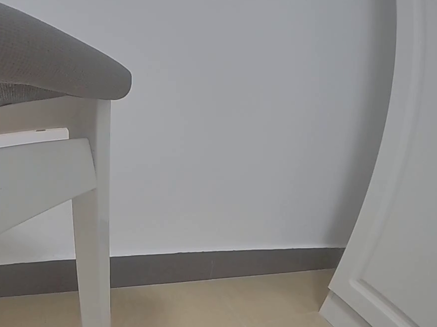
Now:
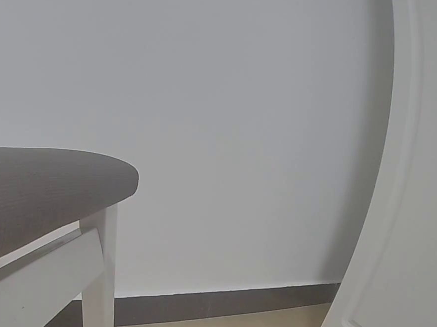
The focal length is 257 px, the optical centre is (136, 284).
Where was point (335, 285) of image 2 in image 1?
[340, 250]
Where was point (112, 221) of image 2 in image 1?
[105, 133]
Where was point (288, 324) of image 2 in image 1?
[294, 287]
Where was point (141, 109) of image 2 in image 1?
[138, 58]
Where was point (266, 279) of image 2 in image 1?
[270, 239]
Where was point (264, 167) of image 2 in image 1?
[267, 120]
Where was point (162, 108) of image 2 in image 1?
[159, 57]
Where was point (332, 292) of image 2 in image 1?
[337, 257]
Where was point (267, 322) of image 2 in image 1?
[272, 284]
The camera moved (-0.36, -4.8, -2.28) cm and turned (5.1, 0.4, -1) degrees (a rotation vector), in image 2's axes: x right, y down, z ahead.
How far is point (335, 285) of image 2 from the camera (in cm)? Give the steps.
Match in image 1: (340, 250)
Lens distortion: too large to triangulate
Estimated depth: about 84.9 cm
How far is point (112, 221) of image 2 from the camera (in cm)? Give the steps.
Match in image 1: (105, 133)
Lens distortion: too large to triangulate
Estimated depth: about 21.1 cm
